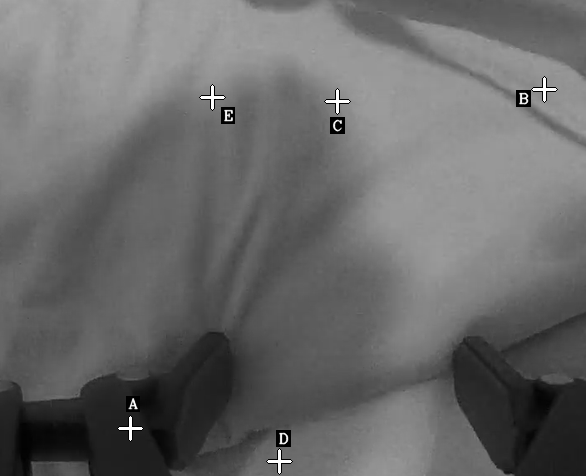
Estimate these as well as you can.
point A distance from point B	18.9 cm.
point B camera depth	21.1 cm.
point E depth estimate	20.2 cm.
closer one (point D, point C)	Point D.
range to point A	8.7 cm.
